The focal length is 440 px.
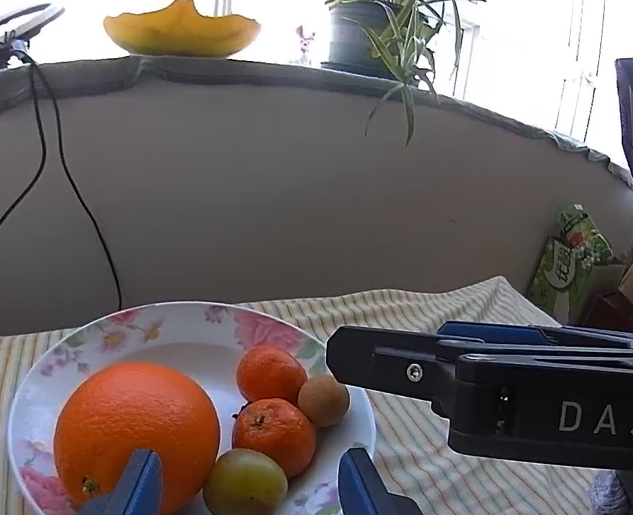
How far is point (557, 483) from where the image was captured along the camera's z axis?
212 mm

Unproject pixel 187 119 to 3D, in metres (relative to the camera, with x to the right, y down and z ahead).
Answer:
(-0.130, -0.151, 0.433)

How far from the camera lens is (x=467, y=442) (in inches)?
2.98

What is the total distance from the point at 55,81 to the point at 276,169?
26.4 centimetres

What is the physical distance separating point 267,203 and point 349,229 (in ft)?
0.402

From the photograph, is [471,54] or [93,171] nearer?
[93,171]

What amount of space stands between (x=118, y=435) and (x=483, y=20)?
5.686 feet

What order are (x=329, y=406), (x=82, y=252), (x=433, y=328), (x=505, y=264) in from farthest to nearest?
1. (x=505, y=264)
2. (x=82, y=252)
3. (x=433, y=328)
4. (x=329, y=406)

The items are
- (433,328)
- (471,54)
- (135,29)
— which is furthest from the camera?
(471,54)

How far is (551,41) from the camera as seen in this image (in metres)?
1.547

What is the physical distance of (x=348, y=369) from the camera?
0.134m

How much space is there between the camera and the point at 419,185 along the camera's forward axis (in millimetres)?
600

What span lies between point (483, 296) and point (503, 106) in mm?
1500

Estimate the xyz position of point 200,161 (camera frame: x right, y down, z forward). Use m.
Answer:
(-0.123, -0.109, 0.459)

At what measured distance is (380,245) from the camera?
2.011ft

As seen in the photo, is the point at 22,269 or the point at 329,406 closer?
the point at 329,406

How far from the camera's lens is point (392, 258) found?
634mm

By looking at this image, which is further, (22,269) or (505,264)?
(505,264)

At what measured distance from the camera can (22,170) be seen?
367mm

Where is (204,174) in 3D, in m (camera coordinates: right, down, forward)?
(-0.121, -0.094, 0.467)

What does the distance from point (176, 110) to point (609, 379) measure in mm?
445

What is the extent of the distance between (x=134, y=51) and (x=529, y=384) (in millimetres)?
504

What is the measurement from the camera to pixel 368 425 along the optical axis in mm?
197
